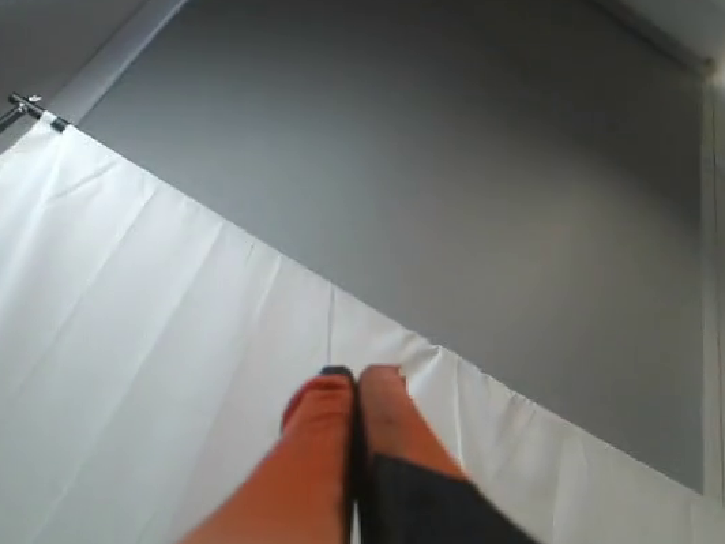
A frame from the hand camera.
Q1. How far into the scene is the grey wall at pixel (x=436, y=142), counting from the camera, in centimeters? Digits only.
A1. 124.7

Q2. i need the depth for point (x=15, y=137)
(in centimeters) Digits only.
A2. 68.8

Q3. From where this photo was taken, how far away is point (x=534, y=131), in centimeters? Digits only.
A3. 138.9

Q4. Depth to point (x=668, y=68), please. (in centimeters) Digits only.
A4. 173.9

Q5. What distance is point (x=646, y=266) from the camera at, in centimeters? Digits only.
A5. 133.8

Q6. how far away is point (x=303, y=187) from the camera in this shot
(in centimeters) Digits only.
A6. 106.3

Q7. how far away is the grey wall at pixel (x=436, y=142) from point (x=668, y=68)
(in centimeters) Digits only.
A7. 86.5

